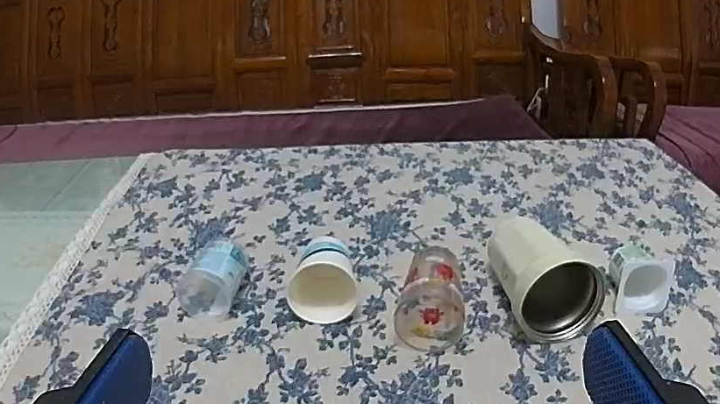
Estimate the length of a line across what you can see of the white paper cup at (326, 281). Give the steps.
Actual span ~ 6.8 cm
Edge pixels: (286, 281), (356, 281)
Span in pixels = 356 - 286 = 70 px
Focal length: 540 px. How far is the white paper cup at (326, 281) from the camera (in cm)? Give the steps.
Distance from the camera = focal length * actual span / span in pixels = 540 * 6.8 / 70 = 52.5 cm
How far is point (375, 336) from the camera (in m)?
0.51
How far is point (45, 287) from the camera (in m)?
0.57
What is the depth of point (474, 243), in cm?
66.4
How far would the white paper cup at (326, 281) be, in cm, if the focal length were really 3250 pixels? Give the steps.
Distance from the camera = focal length * actual span / span in pixels = 3250 * 6.8 / 70 = 315.7 cm
